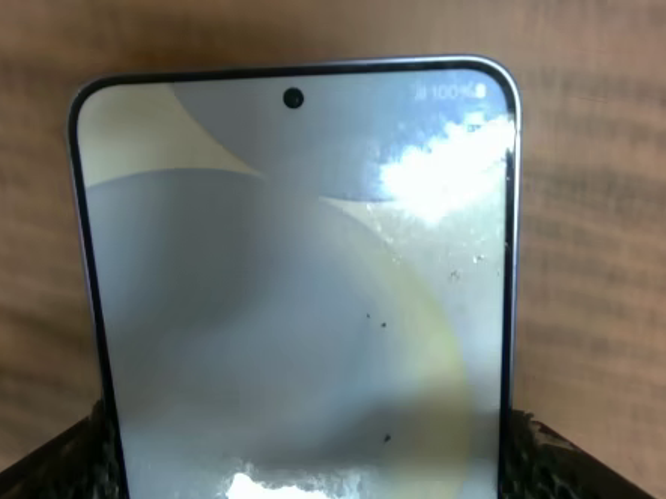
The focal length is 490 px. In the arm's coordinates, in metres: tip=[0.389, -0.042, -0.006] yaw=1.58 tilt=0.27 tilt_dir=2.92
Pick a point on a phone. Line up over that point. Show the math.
Phone: pixel (296, 193)
Spot straight below the gripper: (314, 445)
Error right in the image ≈ -0.004 m
Error up in the image ≈ 0.048 m
Image right, in the arm's axes = (cos(yaw), sin(yaw)) = (cos(1.58), sin(1.58)) = (-0.009, 1.000)
Image up, in the arm's axes = (-sin(yaw), cos(yaw)) = (-1.000, -0.009)
Move = error right · image right + error up · image up = -0.004 · (-0.009, 1.000) + 0.048 · (-1.000, -0.009) = (-0.048, -0.004) m
Target = tip + move = (0.389, -0.042) + (-0.048, -0.004) = (0.341, -0.046) m
Length of the move = √((-0.048)² + (-0.004)²) = 0.048 m
Already lined up (within 0.02 m)? 0.048 ≥ 0.02, so no
